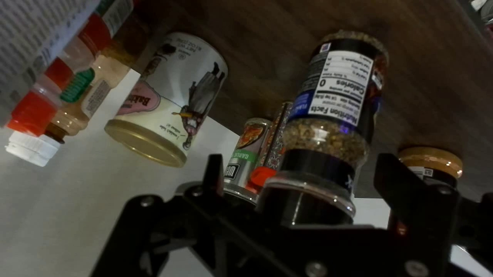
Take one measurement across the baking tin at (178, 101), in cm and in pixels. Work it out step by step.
Real size ≈ 6.0 cm
Edge pixels: (140, 78), (205, 118)
Apparent size = √((205 - 140)² + (118 - 78)²) = 76 px
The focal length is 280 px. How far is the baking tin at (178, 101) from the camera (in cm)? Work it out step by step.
Distance = focal length × real size / apparent size = 280 × 6.0 / 76 = 22.1 cm
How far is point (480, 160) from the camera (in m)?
0.251
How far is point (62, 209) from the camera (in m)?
0.374
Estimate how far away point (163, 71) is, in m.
0.225
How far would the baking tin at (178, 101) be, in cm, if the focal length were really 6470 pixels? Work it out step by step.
Distance = focal length × real size / apparent size = 6470 × 6.0 / 76 = 510.8 cm
